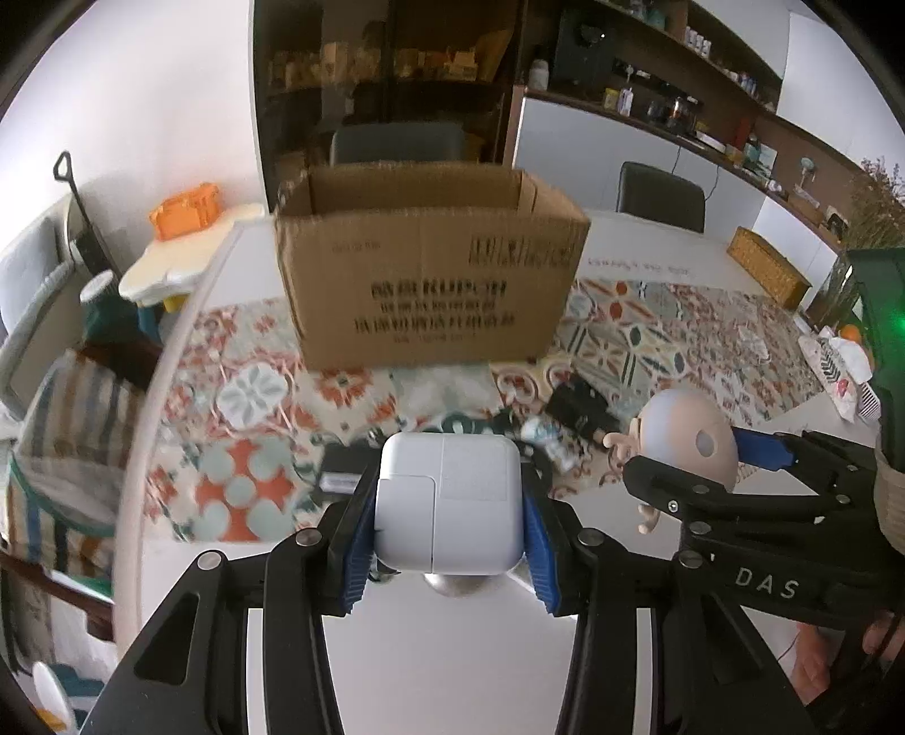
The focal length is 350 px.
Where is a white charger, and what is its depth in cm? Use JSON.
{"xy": [449, 500], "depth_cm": 9.8}
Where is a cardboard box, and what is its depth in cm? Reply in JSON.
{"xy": [424, 277], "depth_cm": 24.2}
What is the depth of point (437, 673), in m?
0.16
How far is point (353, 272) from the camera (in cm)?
22.9
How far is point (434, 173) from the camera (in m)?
0.31
